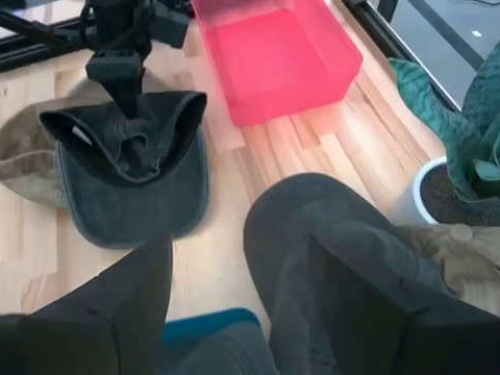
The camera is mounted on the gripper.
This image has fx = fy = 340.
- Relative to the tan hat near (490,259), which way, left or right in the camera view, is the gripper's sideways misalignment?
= left
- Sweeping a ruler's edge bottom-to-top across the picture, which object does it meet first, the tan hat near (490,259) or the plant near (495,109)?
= the tan hat
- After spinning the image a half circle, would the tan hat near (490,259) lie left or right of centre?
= left
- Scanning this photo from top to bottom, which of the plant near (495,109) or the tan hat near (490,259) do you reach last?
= the tan hat
